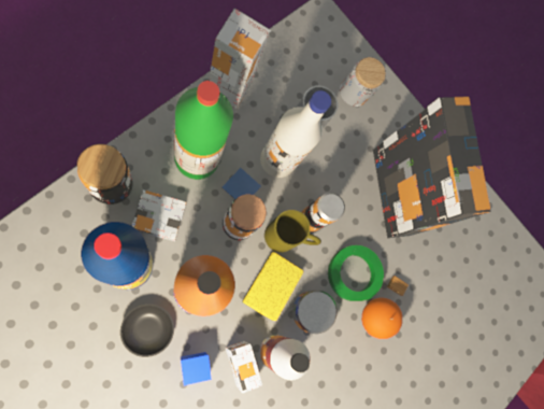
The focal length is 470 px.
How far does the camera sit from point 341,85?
1.051 meters

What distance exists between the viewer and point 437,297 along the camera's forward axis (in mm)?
1009

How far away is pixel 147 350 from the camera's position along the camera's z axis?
85.9 cm

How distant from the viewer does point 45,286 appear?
859mm

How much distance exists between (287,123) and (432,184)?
0.910 ft

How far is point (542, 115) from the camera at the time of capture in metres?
2.306

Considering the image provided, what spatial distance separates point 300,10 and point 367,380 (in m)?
0.817

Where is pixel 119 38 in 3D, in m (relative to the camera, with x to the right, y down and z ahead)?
(-0.602, -0.658, 1.941)

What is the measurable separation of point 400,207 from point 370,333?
0.847 ft

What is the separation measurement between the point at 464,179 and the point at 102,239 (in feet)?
1.832

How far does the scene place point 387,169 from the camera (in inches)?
38.84

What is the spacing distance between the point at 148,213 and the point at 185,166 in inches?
4.40

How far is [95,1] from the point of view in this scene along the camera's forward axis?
195.2 centimetres

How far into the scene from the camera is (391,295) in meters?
0.989

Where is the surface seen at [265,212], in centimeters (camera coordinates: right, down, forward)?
(-1.2, 1.4, 82.6)

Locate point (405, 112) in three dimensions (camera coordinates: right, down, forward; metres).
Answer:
(0.309, -0.212, 1.087)

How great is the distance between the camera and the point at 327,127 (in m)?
1.038

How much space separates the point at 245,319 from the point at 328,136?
0.427 m
